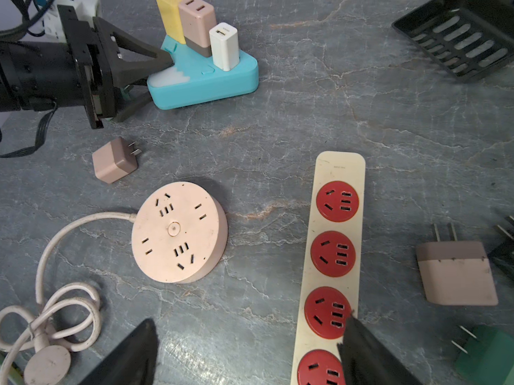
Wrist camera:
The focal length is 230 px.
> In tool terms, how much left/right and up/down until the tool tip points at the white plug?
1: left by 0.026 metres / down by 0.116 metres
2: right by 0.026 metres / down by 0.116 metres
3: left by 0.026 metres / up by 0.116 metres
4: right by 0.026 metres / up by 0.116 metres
3
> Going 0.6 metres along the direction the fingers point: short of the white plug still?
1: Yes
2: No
2
